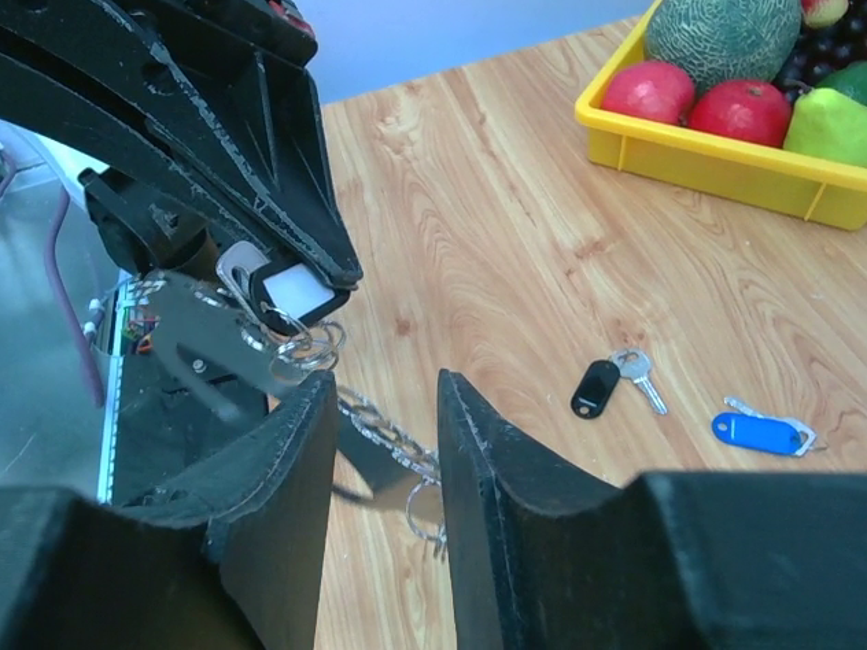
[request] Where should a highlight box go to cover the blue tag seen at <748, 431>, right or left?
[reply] Right
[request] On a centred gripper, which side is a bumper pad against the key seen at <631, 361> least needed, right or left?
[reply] Left
